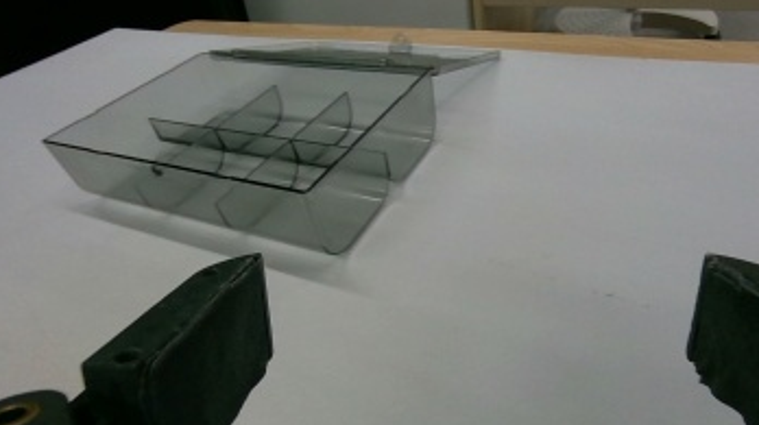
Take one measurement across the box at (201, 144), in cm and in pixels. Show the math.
True span ≈ 20.9 cm
Endpoints: (44, 137), (423, 155)
Span in the image = √((423 - 44)² + (155 - 137)²) = 379 px
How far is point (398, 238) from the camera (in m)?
0.233
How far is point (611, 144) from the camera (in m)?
0.274
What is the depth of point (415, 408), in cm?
16.6
